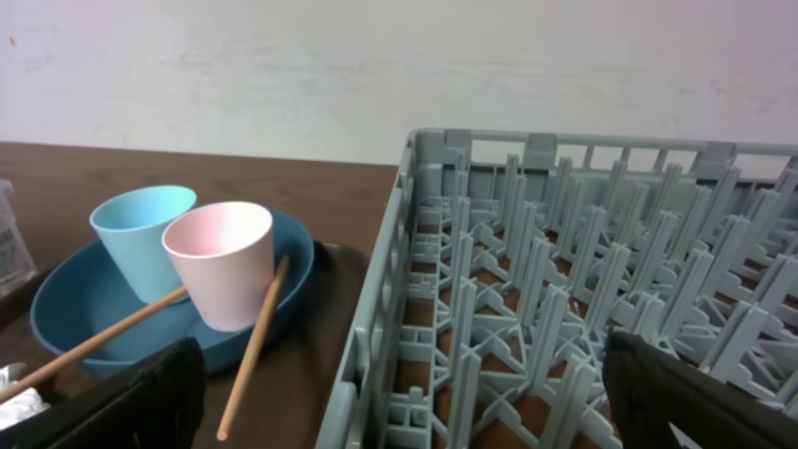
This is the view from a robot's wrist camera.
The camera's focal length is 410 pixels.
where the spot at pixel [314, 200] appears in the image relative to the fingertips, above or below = Above.
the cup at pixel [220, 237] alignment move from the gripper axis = 144mm left, then 76mm down.
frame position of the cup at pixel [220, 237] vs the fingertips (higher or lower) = Higher.
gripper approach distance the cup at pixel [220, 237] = 220mm.
